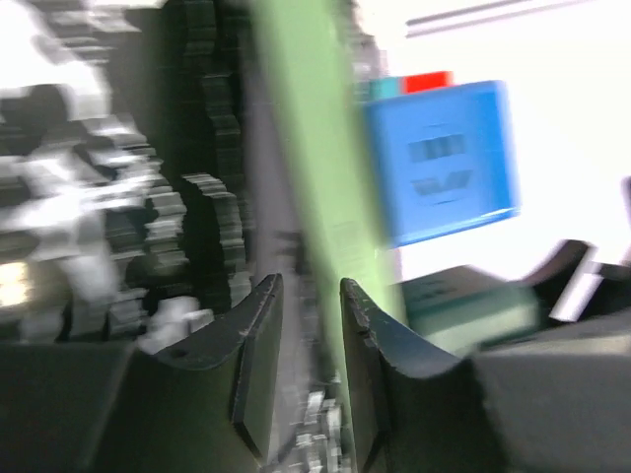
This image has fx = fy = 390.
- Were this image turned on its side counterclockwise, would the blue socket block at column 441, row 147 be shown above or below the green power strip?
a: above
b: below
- a
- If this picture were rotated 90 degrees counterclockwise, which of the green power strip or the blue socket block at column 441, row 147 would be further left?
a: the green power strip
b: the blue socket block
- a
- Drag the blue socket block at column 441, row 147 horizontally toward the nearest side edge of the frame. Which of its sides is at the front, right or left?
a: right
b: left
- a
